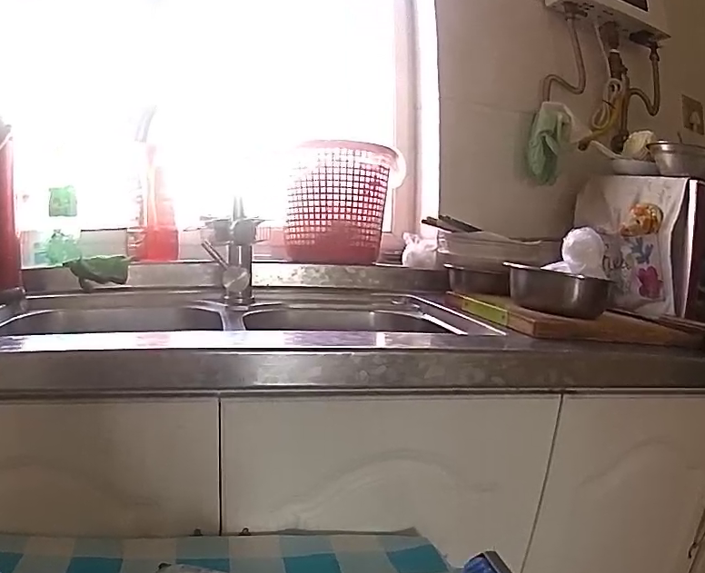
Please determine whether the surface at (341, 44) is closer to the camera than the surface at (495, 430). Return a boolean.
false

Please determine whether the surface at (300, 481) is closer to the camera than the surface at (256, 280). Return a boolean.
true

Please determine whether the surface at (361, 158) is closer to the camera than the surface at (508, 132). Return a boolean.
true

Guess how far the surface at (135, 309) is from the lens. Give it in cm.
91.6

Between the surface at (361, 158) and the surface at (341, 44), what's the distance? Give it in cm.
37.6

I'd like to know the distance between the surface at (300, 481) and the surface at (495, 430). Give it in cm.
23.5

